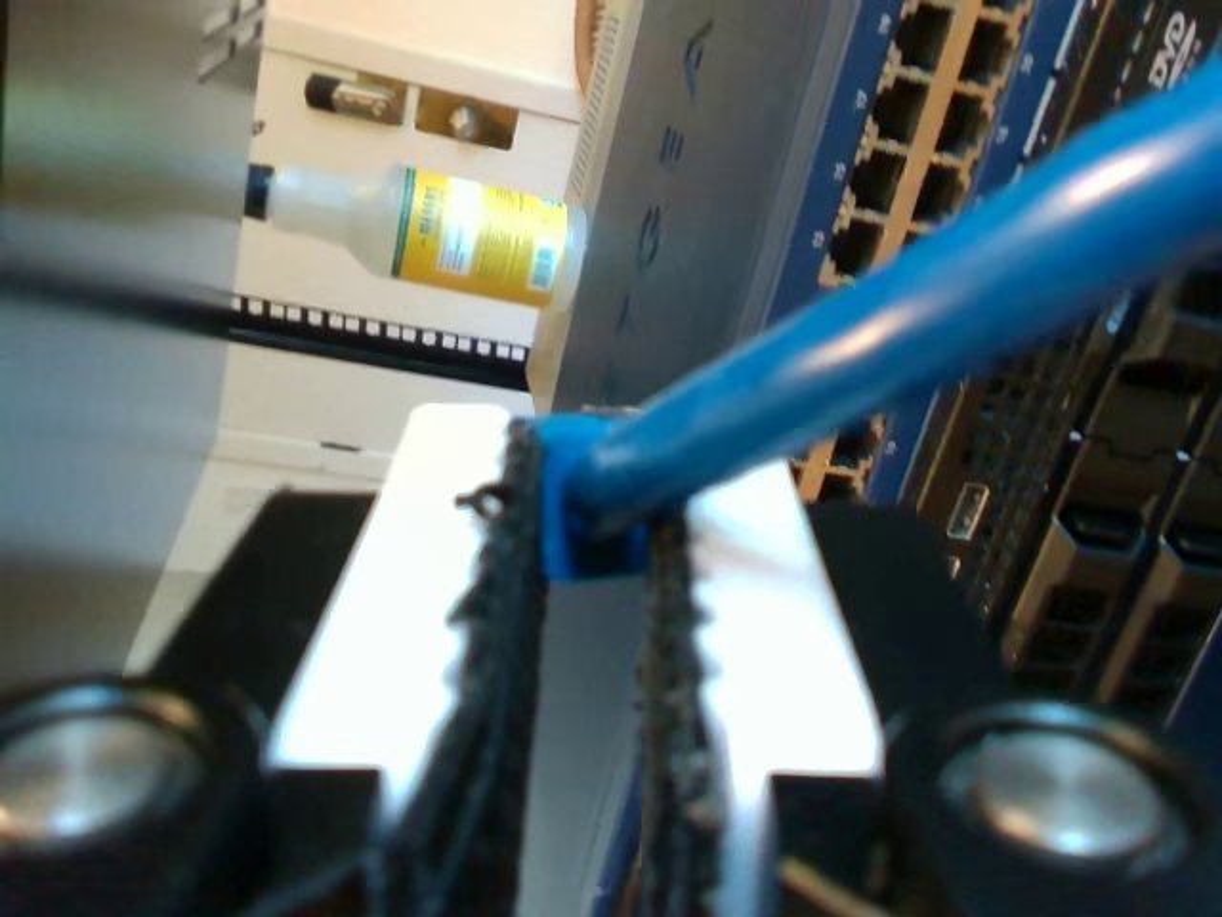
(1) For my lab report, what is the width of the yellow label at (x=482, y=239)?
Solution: approximately 62 mm
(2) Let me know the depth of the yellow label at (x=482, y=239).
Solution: approximately 689 mm
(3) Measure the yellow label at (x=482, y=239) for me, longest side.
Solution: approximately 97 mm
